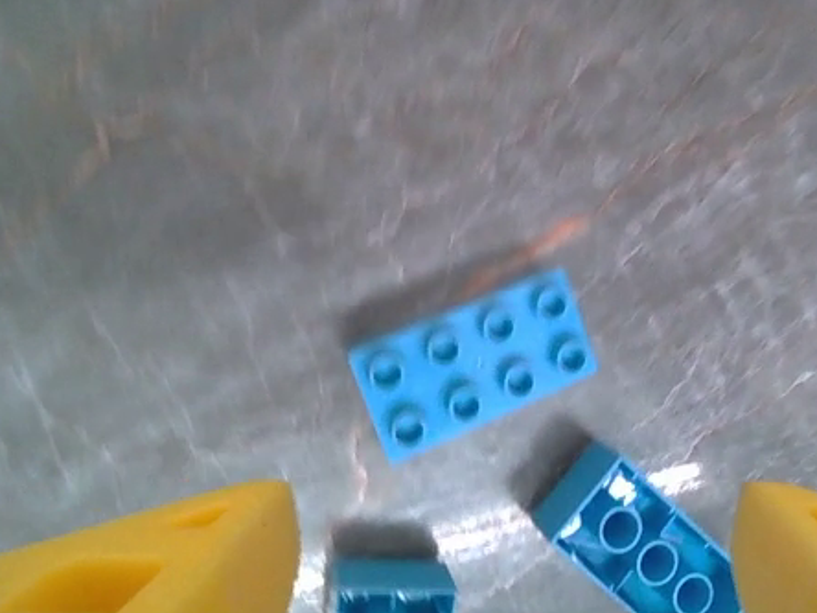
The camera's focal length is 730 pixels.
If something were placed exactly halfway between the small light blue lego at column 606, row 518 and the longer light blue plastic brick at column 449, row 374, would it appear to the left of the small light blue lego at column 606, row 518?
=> Yes
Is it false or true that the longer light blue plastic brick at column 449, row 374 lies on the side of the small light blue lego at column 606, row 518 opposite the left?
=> False
